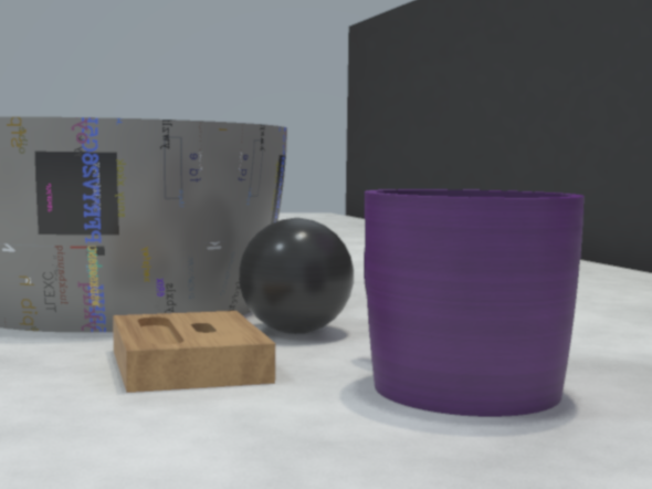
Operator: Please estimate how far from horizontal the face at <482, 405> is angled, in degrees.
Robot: ~83 deg
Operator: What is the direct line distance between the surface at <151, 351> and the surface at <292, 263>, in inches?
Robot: ~5 in
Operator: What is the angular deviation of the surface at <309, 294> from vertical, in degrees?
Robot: ~12 deg
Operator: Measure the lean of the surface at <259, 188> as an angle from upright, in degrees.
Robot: ~6 deg
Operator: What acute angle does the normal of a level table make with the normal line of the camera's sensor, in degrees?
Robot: ~84 deg
